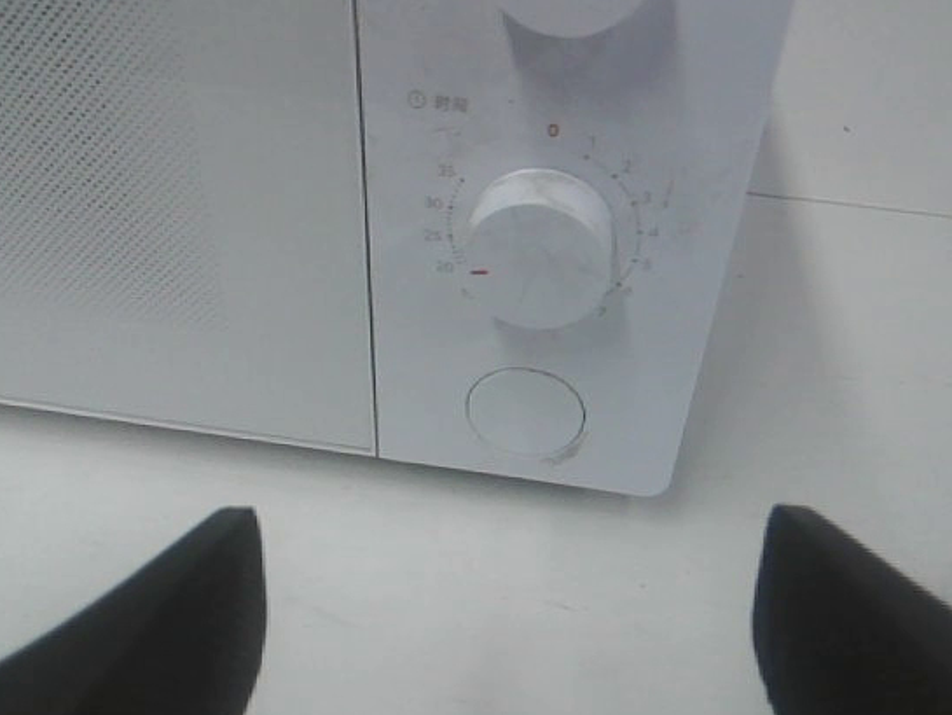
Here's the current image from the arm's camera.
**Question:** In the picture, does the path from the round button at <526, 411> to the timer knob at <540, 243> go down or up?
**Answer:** up

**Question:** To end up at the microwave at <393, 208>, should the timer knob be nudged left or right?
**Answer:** left

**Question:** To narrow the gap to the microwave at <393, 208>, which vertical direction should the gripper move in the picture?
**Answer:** up

